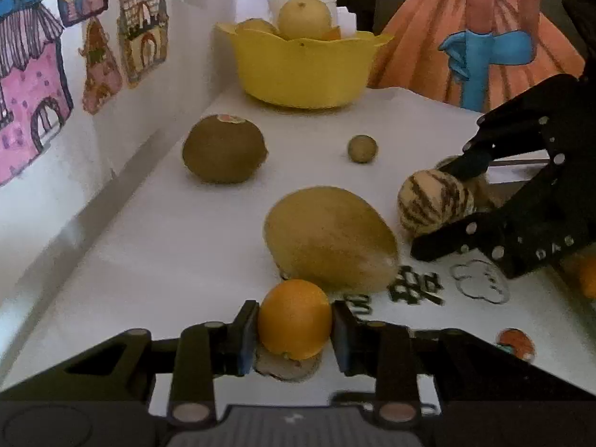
> Which is the far one, the striped fruit seen at column 433, row 199 or the small orange seen at column 293, row 318?
It would be the striped fruit.
> Tell me which of the yellow mango seen at column 329, row 239 and the yellow bowl seen at column 305, row 71 sits nearer to the lens.
The closer one is the yellow mango.
> How wide does the hand have to open to take the brown kiwi seen at column 224, row 149 in millimeters?
Approximately 66 millimetres.
> Let me know whether the small round brown fruit seen at column 363, row 148 exceeds 10 millimetres in width. True or false?
True.
